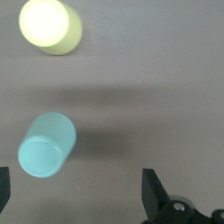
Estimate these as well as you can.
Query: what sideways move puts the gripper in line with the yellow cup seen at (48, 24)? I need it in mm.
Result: Left 38mm
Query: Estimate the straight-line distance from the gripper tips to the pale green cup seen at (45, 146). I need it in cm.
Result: Approx. 12.1cm
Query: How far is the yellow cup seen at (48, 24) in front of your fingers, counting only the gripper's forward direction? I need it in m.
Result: Approx. 0.102m
